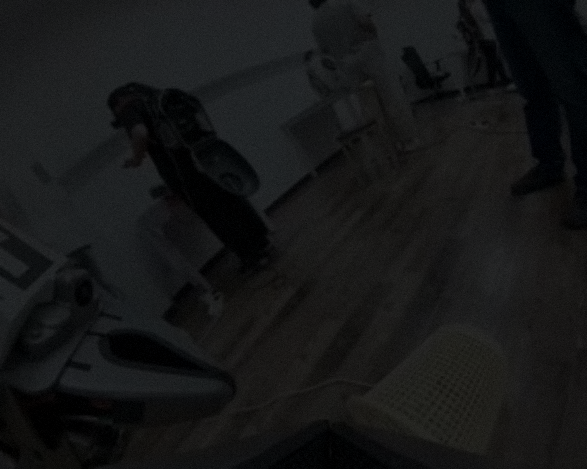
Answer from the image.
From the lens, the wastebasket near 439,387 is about two hundred seventy millimetres away.
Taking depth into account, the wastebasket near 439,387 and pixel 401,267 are six hundred forty-five millimetres apart.
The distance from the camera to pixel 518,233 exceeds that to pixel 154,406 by five hundred sixty-three millimetres.
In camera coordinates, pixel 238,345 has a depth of one thousand sixty-one millimetres.
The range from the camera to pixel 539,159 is seven hundred fifty-eight millimetres.
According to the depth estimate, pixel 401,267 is eight hundred seventy-five millimetres from the camera.
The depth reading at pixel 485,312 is five hundred fourteen millimetres.
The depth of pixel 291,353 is eight hundred twenty millimetres.
